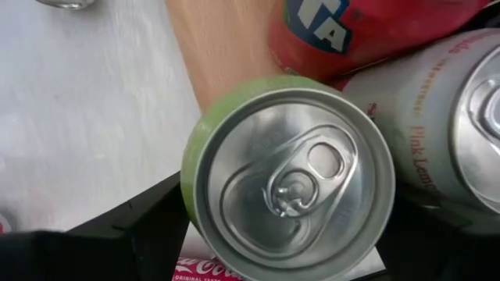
In the gripper's frame, the green can at (x=289, y=179) sits relative to its pointing line, up or down, at 0.020 metres up.
Laterally, the green can at (x=289, y=179) lies away from the gripper tips by 0.001 metres right.
